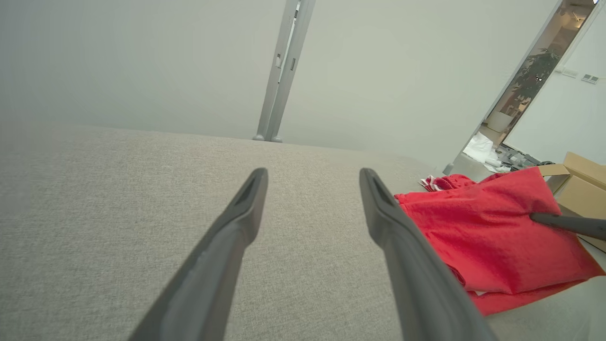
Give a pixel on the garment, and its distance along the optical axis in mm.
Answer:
(483, 236), 301 mm

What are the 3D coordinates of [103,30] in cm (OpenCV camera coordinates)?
(-44.8, -29.5, 48.9)

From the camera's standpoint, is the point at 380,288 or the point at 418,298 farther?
the point at 380,288

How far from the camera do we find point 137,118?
24.12 inches

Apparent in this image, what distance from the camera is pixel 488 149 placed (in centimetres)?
243.9

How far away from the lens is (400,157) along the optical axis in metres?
0.640

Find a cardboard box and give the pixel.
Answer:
(582, 184)

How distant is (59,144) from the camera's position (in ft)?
0.928

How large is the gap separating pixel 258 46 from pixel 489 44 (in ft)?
2.959

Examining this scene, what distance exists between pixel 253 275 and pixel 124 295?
3.97 inches

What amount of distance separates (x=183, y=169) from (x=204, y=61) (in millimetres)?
410

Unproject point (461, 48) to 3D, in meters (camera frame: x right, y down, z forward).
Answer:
(0.596, -0.432, 0.848)

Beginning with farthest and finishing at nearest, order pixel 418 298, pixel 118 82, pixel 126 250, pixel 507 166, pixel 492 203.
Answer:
1. pixel 507 166
2. pixel 118 82
3. pixel 492 203
4. pixel 126 250
5. pixel 418 298

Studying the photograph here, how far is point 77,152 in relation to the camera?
0.919 ft

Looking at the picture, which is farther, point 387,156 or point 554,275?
point 387,156

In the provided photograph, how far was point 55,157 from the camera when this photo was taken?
261mm

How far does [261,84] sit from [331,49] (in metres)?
0.241

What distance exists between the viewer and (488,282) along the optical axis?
269 mm

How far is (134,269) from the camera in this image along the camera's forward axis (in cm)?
18.6
